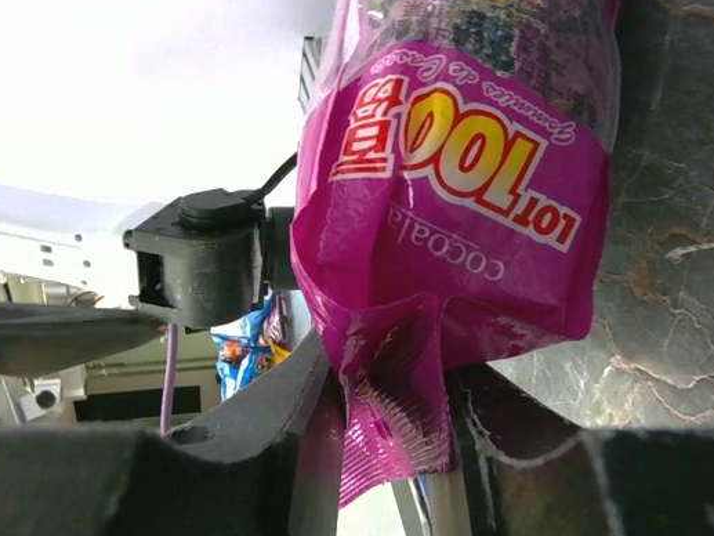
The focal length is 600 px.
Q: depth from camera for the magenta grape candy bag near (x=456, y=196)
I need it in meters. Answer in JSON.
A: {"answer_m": 0.101}
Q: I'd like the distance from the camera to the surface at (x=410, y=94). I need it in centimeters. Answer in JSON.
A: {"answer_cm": 10.3}
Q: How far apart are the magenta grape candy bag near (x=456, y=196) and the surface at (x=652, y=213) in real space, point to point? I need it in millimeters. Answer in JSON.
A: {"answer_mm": 88}
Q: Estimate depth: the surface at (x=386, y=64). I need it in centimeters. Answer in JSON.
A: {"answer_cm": 10.7}
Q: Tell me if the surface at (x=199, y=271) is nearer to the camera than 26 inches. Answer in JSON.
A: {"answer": true}
